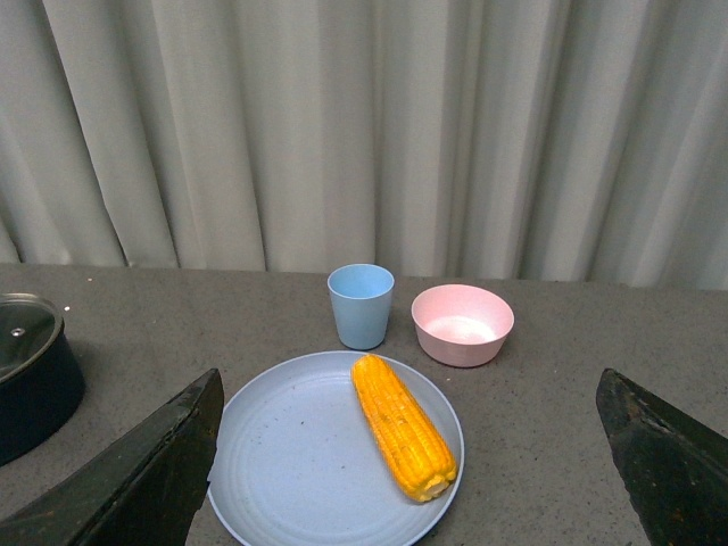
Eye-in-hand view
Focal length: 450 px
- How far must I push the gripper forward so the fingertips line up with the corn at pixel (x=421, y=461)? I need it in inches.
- Only counting the approach direction, the corn at pixel (x=421, y=461) is forward of the fingertip plane by 6.4 inches.
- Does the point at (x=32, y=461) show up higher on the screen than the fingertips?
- No.
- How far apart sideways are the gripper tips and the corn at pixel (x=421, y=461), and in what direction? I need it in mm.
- For the fingers to line up with the corn at pixel (x=421, y=461), the hand should shift 36 millimeters right.
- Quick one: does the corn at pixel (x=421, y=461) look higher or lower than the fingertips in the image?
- The corn at pixel (x=421, y=461) is lower in the image.
